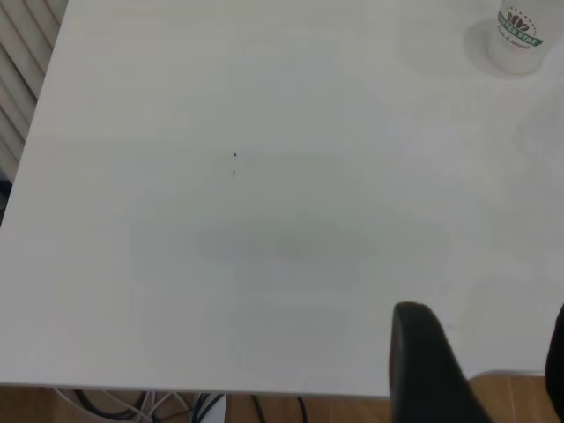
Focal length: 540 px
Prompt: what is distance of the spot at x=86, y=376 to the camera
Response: around 47.5 cm

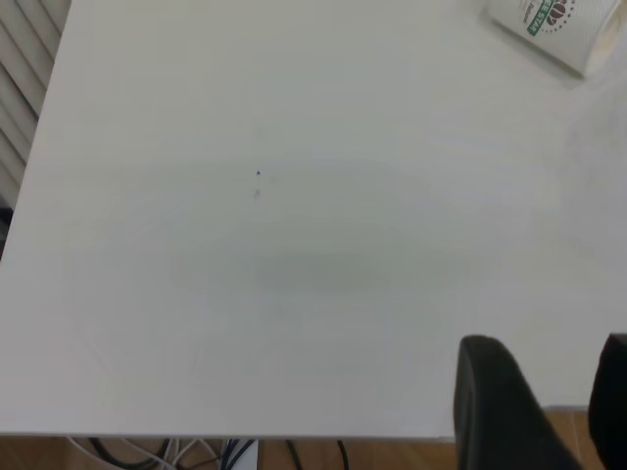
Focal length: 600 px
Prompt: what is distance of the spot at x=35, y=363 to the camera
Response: around 49.9 cm

